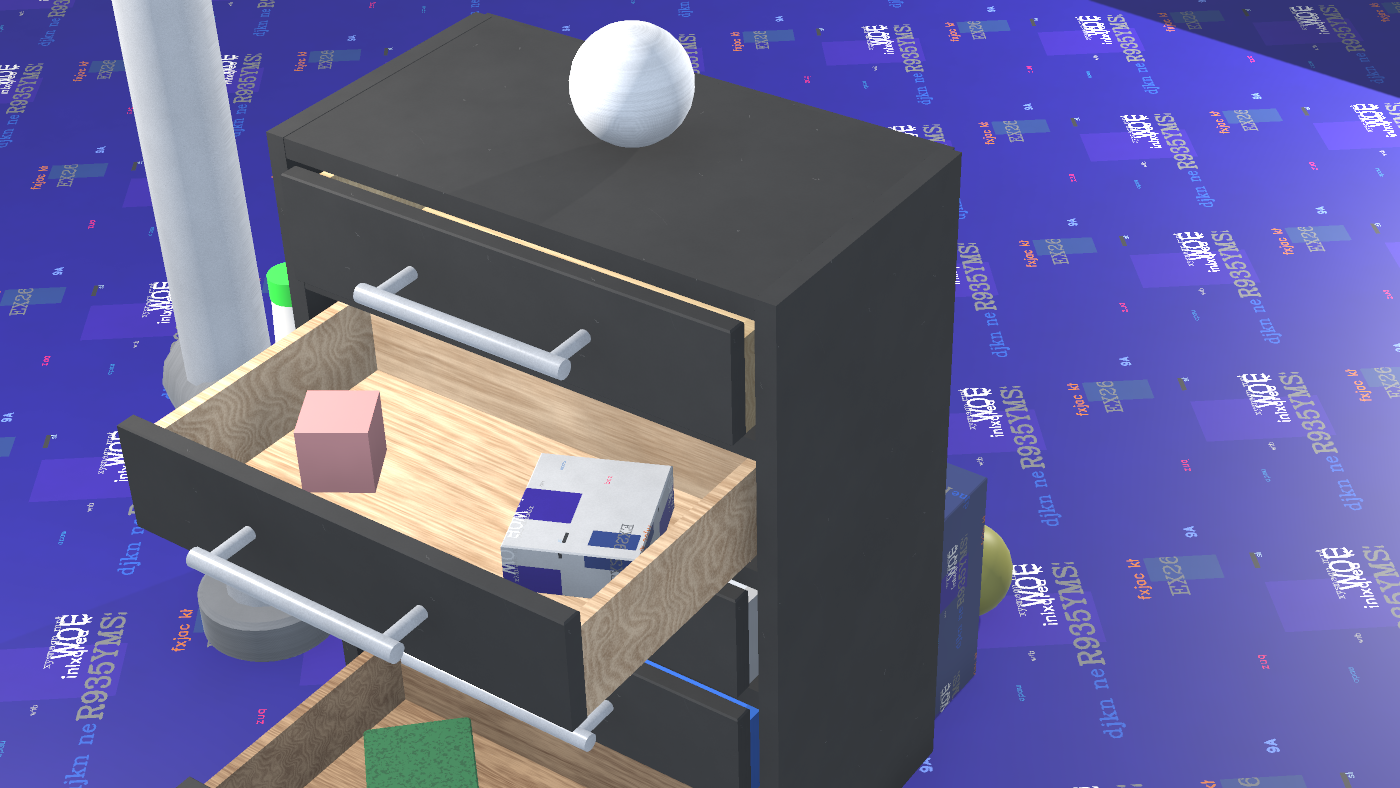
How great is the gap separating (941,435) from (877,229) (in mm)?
192

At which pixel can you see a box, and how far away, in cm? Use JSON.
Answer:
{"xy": [585, 522], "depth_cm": 115.3}

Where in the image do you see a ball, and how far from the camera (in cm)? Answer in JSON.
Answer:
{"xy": [631, 83], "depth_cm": 115.6}

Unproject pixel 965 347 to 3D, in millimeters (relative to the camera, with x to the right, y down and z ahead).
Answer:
(215, -38, 1815)

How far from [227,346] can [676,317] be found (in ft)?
1.353

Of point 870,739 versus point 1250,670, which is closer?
point 870,739

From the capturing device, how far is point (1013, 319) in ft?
6.063

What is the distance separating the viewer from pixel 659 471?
1188 millimetres

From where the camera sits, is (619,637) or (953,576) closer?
(619,637)

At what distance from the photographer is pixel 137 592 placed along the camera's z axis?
158.2 cm

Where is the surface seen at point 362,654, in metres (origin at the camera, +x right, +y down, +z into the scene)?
(-0.213, 0.164, 1.416)

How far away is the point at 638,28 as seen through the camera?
3.835 feet

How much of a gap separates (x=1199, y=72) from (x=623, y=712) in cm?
118.7

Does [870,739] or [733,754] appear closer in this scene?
[733,754]

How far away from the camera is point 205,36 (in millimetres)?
1288

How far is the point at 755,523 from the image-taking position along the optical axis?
116.7 cm

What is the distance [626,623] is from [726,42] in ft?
4.253

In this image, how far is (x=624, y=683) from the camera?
1261 millimetres

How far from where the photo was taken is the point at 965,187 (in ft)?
6.665
